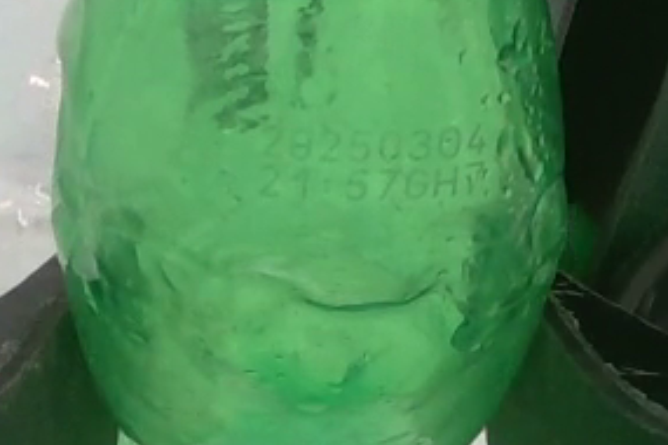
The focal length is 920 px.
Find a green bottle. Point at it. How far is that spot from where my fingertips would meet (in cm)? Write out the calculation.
Where the fingertips would meet: at (308, 244), depth ≈ 14.9 cm
Green bottle: at (315, 204), depth ≈ 8.6 cm
Ahead = object depth - fingertip depth = 8.6 - 14.9 = -6.3 cm
Right of the fingertips ≈ 0.1 cm
Down from the fingertips ≈ -1.1 cm
Distance = √(ahead² + right² + down²) = √((-6.3)² + 0.1² + (-1.1)²) = 6.4 cm
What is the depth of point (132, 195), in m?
0.090
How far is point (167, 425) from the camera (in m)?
0.105
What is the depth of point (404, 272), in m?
0.090
